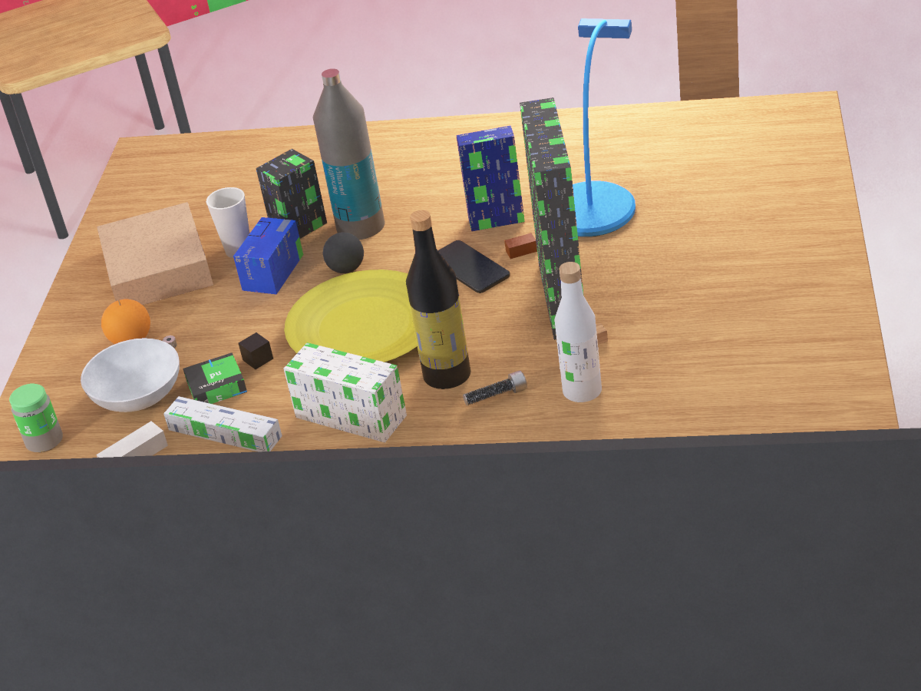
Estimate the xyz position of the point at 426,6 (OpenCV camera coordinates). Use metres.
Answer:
(-0.105, -1.038, 5.011)

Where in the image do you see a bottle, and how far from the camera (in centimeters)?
[436, 310], 245.0 centimeters

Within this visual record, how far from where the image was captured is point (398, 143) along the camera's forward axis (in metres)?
3.133

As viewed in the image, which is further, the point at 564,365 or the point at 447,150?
the point at 447,150

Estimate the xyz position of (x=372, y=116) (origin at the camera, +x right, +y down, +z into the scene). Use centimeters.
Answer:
(-24.4, -63.5, 453.6)

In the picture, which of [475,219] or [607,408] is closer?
[607,408]

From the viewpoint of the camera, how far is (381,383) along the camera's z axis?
7.929 feet

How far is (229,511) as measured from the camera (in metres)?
2.123

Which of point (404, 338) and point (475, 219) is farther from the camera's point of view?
point (475, 219)

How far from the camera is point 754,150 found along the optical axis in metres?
2.960

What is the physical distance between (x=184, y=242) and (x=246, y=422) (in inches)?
19.70

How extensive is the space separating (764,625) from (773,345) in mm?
519

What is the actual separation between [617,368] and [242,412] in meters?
0.581

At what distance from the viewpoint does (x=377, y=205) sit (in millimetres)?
2881

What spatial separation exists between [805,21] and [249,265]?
243.1 cm

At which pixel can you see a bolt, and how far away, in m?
(497, 388), 2.498 m

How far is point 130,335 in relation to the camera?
269.6 centimetres

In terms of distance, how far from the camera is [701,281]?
2677 mm

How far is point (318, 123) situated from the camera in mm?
2765
